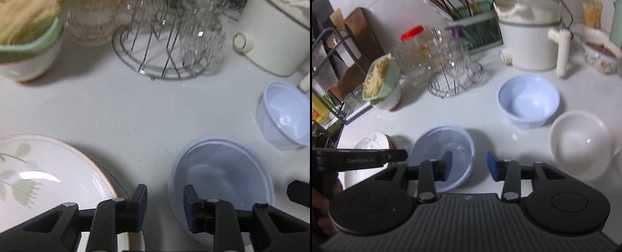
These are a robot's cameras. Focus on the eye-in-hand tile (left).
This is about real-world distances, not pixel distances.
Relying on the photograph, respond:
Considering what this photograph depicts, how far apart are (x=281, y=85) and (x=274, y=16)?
12.2cm

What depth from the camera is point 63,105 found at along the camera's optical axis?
270 mm

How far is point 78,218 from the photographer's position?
0.092 meters

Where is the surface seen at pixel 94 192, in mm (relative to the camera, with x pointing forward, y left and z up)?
(183, 53, -57)

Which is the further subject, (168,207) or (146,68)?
(146,68)

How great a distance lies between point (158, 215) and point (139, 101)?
0.146 meters

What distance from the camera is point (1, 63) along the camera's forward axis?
0.208 metres

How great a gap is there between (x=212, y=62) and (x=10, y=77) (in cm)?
31.7

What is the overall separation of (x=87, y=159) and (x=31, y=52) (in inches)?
5.46

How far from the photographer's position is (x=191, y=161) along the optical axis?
0.706 ft

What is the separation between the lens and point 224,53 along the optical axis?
39.7 centimetres

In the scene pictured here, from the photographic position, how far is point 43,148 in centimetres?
18.9

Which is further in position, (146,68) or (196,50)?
(146,68)

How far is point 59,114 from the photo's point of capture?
0.860ft

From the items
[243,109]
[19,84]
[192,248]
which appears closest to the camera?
[192,248]

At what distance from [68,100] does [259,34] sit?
0.339 meters

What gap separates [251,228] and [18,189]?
20.8cm

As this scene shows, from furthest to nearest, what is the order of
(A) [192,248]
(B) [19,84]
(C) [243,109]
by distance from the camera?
(C) [243,109] > (B) [19,84] > (A) [192,248]

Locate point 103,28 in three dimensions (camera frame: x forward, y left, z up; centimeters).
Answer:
(32.5, 8.3, 15.4)

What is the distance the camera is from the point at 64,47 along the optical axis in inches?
12.93

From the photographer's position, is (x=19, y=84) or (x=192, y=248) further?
(x=19, y=84)

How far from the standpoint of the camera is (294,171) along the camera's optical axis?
0.283 metres

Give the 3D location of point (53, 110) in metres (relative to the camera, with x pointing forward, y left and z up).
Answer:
(0.264, 0.129, 0.021)
